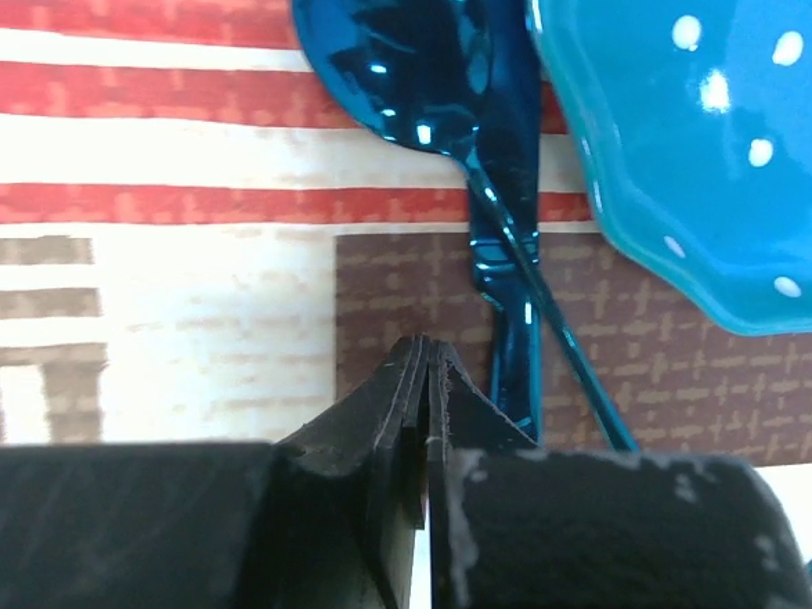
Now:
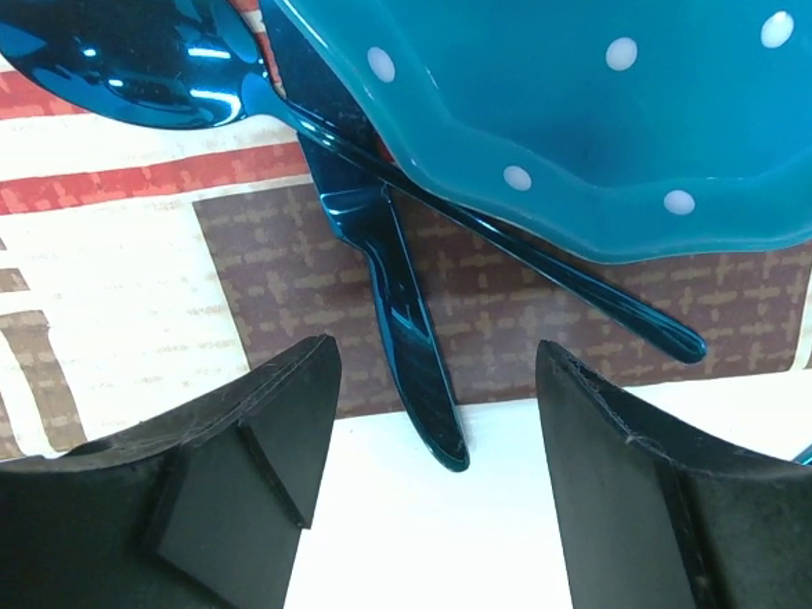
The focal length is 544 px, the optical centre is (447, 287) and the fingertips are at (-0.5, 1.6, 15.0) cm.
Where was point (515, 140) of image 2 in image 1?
[670, 213]
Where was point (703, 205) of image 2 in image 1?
[809, 291]
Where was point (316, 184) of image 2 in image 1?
[469, 232]
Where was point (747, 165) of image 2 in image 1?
out of view
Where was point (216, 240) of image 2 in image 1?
[346, 279]
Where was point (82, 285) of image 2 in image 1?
[170, 317]
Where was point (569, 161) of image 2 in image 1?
[706, 238]
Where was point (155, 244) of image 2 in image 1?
[276, 277]
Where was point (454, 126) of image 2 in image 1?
[634, 192]
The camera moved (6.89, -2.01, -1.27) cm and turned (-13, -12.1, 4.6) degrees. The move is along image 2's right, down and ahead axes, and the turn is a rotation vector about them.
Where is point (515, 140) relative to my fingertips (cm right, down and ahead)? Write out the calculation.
In image 1: (670, 213)
Lens distortion: small
Corrected for the turn = (670, 213) rotated by (13, 12.1, -4.6) degrees = (828, 35)
Shift in x = 828 - 515 = 313 px
Pixels from centre = 828 - 447 = 381 px
Depth = (focal length * move right - pixels from centre * move ahead) / shift = (544 * 6.89 - 381 * (-1.27)) / 313 = (3748.16 - (-483.87)) / 313 = 4232.03 / 313 = 13.5 cm
Right of the camera = (x - centre x) * depth / focal length = (515 - 447) * 13.5 / 544 = 1.7 cm
Down from the camera = (y - centre y) * depth / focal length = (140 - 287) * 13.5 / 544 = -3.6 cm
Offset = (right, down, depth) - fingertips = (1.7, -3.6, 13.5) - (-0.5, 1.6, 15.0) = (2.2, -5.2, -1.5) cm
Between the fingers? no
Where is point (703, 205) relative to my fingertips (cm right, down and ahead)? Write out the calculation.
In image 1: (809, 291)
Lens distortion: small
Corrected for the turn = (809, 291) rotated by (13, 12.1, -4.6) degrees = (1017, 112)
Shift in x = 1017 - 703 = 314 px
Pixels from centre = 1017 - 447 = 570 px
Depth = (focal length * move right - pixels from centre * move ahead) / shift = (544 * 6.89 - 570 * (-1.27)) / 314 = (3748.16 - (-723.9)) / 314 = 4472.06 / 314 = 14.2 cm
Right of the camera = (x - centre x) * depth / focal length = (703 - 447) * 14.2 / 544 = 6.7 cm
Down from the camera = (y - centre y) * depth / focal length = (205 - 287) * 14.2 / 544 = -2.1 cm
Offset = (right, down, depth) - fingertips = (6.7, -2.1, 14.2) - (-0.5, 1.6, 15.0) = (7.2, -3.7, -0.8) cm
Between the fingers? no
